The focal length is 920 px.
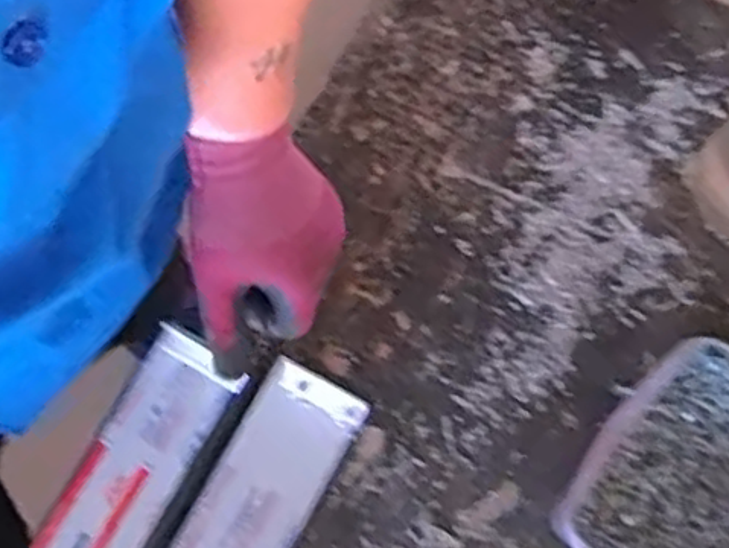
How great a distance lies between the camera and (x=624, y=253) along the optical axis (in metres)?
0.724

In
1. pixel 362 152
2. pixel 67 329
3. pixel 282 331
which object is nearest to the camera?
pixel 67 329

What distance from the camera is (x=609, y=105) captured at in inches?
29.31

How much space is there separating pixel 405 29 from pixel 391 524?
39.7 centimetres

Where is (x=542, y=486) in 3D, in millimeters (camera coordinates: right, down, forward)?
(131, 156, 684)

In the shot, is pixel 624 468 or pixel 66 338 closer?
pixel 66 338

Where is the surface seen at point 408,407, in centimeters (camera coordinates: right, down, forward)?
(3.3, 10.0, 69.9)

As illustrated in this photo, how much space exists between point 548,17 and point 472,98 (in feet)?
0.319

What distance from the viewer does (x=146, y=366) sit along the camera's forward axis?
2.207ft

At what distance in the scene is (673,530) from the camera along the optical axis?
665 mm

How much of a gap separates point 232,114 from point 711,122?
1.381 ft

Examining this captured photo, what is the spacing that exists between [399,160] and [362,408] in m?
0.206

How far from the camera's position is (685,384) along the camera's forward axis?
2.219 feet

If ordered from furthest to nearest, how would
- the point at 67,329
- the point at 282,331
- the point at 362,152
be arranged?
the point at 362,152
the point at 282,331
the point at 67,329

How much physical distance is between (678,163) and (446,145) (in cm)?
18.6

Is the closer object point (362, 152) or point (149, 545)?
point (149, 545)

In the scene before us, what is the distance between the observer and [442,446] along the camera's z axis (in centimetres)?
69.2

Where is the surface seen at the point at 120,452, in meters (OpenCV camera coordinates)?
(-0.175, 0.128, 0.662)

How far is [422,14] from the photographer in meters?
0.767

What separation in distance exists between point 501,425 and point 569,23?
33.7cm

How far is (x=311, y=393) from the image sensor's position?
660mm

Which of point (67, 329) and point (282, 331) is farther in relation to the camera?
point (282, 331)

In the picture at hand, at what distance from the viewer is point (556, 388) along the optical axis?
27.65 inches
